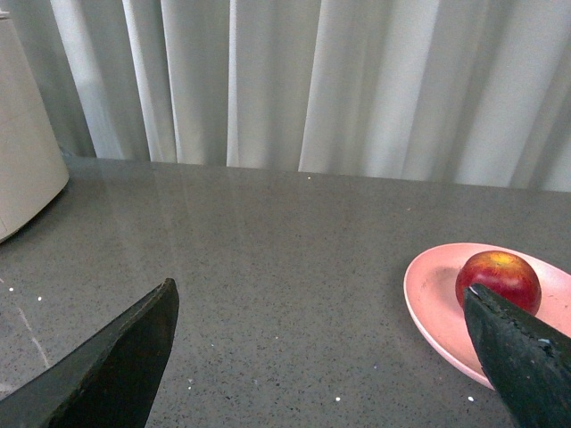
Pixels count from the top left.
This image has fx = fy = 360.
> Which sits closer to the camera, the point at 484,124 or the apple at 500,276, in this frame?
Closer: the apple at 500,276
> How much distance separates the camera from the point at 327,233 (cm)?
The point at 327,233 sits about 55.1 centimeters away.
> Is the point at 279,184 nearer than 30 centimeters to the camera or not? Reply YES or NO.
NO.
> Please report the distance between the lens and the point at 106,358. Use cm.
Its depth is about 6.9 centimeters.
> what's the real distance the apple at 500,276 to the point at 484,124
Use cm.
I get 37.9 centimeters.
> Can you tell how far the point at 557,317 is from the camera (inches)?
15.7 inches.
